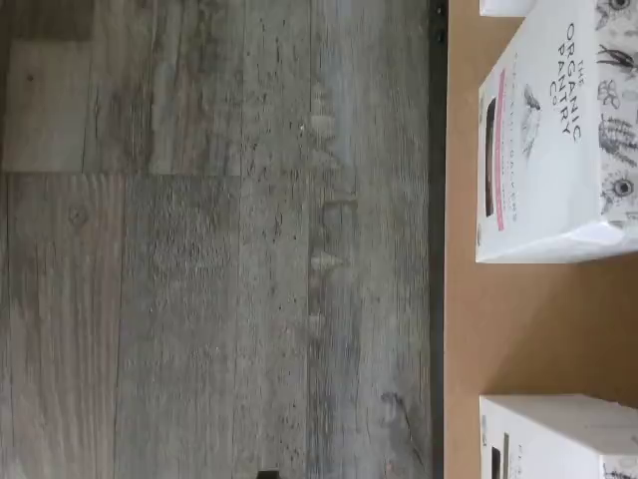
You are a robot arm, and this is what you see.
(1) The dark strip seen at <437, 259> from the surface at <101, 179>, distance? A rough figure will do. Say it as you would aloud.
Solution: two hundred seventy-one millimetres
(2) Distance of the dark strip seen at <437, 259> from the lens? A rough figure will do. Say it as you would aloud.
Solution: four hundred seventy-two millimetres
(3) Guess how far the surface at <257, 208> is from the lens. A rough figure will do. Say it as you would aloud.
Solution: four hundred seventy-four millimetres
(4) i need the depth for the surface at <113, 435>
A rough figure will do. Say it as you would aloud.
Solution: four hundred fifty-six millimetres
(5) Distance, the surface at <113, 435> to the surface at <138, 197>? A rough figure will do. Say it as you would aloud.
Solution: one hundred eighty-two millimetres
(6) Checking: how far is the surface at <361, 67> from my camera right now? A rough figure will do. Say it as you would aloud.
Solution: four hundred eighty-two millimetres
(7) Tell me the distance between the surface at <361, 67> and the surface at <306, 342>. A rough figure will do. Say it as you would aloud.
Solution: two hundred twenty-three millimetres
